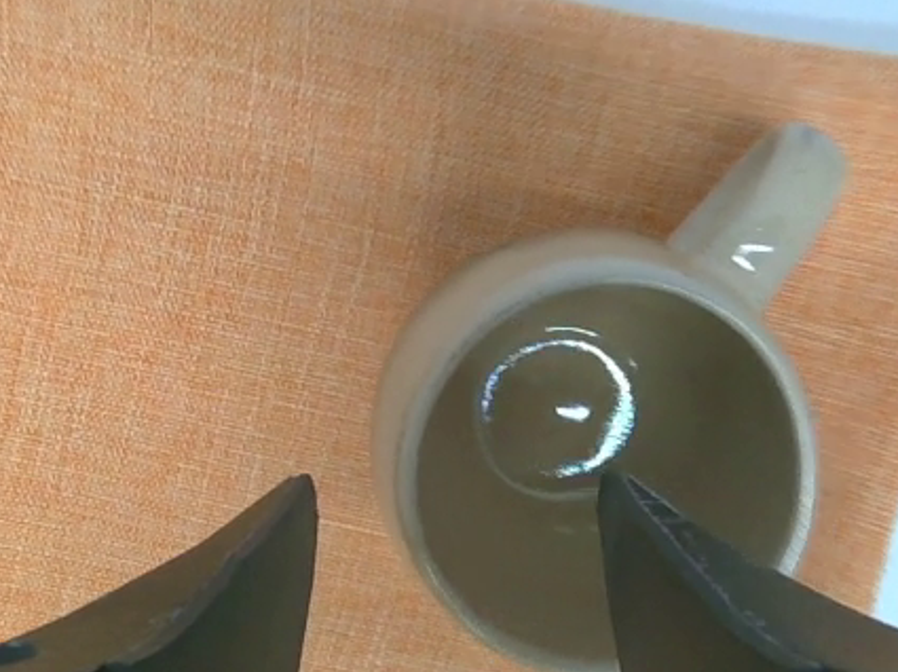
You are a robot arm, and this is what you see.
(1) Forward gap along the approach axis between gripper tips and the empty tan mug at 599,413?
Solution: About 2.7in
(2) does the tool need to go right to center on the empty tan mug at 599,413
(Y/N)
Solution: Y
